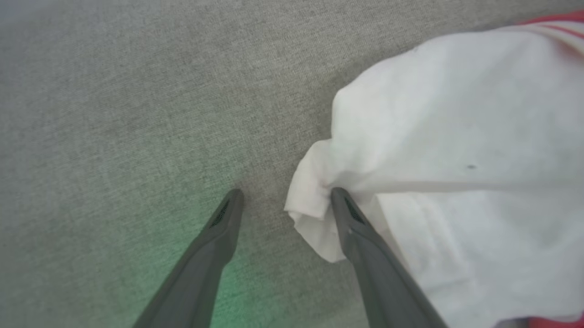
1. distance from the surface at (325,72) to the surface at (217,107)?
2.1 in.
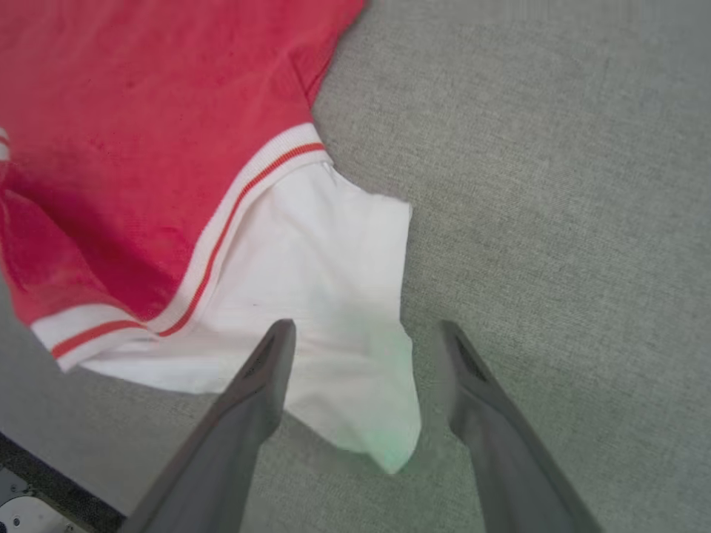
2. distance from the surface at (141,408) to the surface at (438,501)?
5.3 in.
